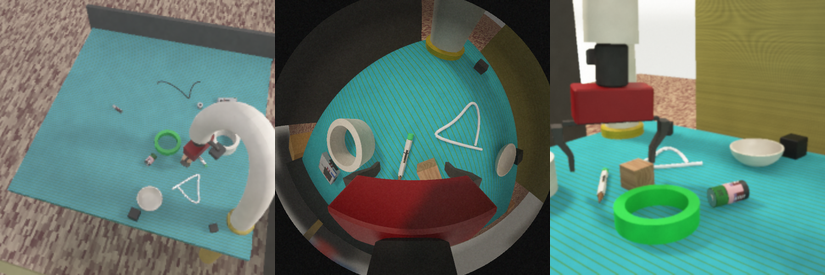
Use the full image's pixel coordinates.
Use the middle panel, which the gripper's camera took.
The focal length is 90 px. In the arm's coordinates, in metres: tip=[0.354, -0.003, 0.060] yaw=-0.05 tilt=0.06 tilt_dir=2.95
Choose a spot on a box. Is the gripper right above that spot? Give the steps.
Box: pixel (328, 168)
Spot straight below the gripper: (413, 159)
Offset right in the picture ≈ -0.241 m
Offset up in the picture ≈ -0.044 m
Picture right, in the arm's axes = (cos(yaw), sin(yaw)) = (cos(-0.05), sin(-0.05)) = (0.999, -0.050)
Picture up, in the arm's axes = (-sin(yaw), cos(yaw)) = (0.050, 0.999)
Move = offset right * picture right + offset up * picture up = -0.241 * (0.999, -0.050) + (-0.044) * (0.050, 0.999) = (-0.243, -0.032) m
Goal = tip + move = (0.354, -0.003) + (-0.243, -0.032) = (0.111, -0.035) m
Length of the move = sqrt((-0.243)^2 + (-0.032)^2) = 0.245 m
Lined up (within 0.02 m)? 0.245 >= 0.02, so no
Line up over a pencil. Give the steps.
Pencil: pixel (405, 155)
Spot straight below the gripper: (413, 159)
Offset right in the picture ≈ -0.014 m
Offset up in the picture ≈ 0.012 m
Picture right, in the arm's axes = (cos(yaw), sin(yaw)) = (cos(-0.05), sin(-0.05)) = (0.999, -0.050)
Picture up, in the arm's axes = (-sin(yaw), cos(yaw)) = (0.050, 0.999)
Move = offset right * picture right + offset up * picture up = -0.014 * (0.999, -0.050) + 0.012 * (0.050, 0.999) = (-0.013, 0.013) m
Goal = tip + move = (0.354, -0.003) + (-0.013, 0.013) = (0.341, 0.010) m
Length of the move = sqrt((-0.013)^2 + 0.013^2) = 0.018 m
Lined up before moving (within 0.02 m)? 0.018 < 0.02, so yes
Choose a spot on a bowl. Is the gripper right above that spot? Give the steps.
Bowl: pixel (505, 159)
Spot straight below the gripper: (413, 159)
Offset right in the picture ≈ 0.258 m
Offset up in the picture ≈ -0.016 m
Picture right, in the arm's axes = (cos(yaw), sin(yaw)) = (cos(-0.05), sin(-0.05)) = (0.999, -0.050)
Picture up, in the arm's axes = (-sin(yaw), cos(yaw)) = (0.050, 0.999)
Move = offset right * picture right + offset up * picture up = 0.258 * (0.999, -0.050) + (-0.016) * (0.050, 0.999) = (0.257, -0.029) m
Goal = tip + move = (0.354, -0.003) + (0.257, -0.029) = (0.611, -0.032) m
Length of the move = sqrt(0.257^2 + (-0.029)^2) = 0.259 m
Lined up (within 0.02 m)? 0.259 >= 0.02, so no
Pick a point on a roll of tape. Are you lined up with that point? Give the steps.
Roll of tape: pixel (340, 147)
Spot straight below the gripper: (413, 159)
Offset right in the picture ≈ -0.163 m
Offset up in the picture ≈ 0.024 m
Picture right, in the arm's axes = (cos(yaw), sin(yaw)) = (cos(-0.05), sin(-0.05)) = (0.999, -0.050)
Picture up, in the arm's axes = (-sin(yaw), cos(yaw)) = (0.050, 0.999)
Move = offset right * picture right + offset up * picture up = -0.163 * (0.999, -0.050) + 0.024 * (0.050, 0.999) = (-0.162, 0.032) m
Goal = tip + move = (0.354, -0.003) + (-0.162, 0.032) = (0.192, 0.029) m
Length of the move = sqrt((-0.162)^2 + 0.032^2) = 0.165 m
Lined up (within 0.02 m)? 0.165 >= 0.02, so no
